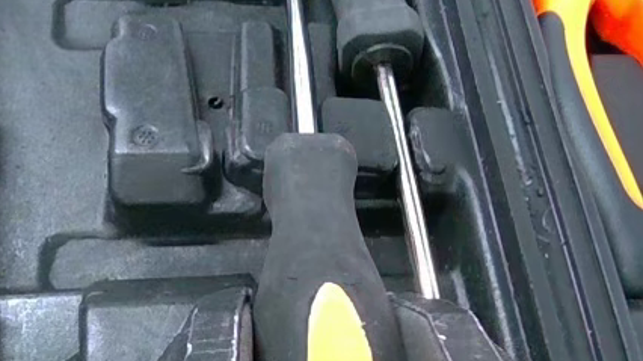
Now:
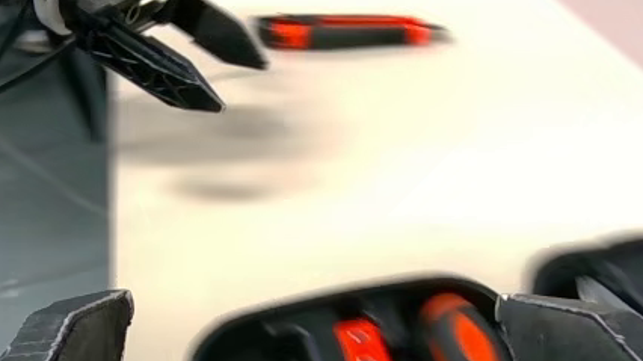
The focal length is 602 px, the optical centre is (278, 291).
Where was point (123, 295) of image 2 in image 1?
moved
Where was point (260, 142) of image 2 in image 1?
out of view
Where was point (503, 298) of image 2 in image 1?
moved
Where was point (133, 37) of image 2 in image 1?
out of view
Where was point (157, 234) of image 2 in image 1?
out of view
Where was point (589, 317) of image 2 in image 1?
on the gripper
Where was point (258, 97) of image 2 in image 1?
out of view
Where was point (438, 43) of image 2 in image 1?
out of view
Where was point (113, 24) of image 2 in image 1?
out of view
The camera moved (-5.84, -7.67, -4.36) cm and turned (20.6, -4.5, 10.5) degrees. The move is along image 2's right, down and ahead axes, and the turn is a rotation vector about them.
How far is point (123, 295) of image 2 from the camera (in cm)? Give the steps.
Match in image 1: it moved, so can't triangulate
Depth by eye ≈ 9.9 cm
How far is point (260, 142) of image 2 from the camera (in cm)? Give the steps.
Match in image 1: out of view, so can't triangulate
Depth by eye ≈ 37.9 cm
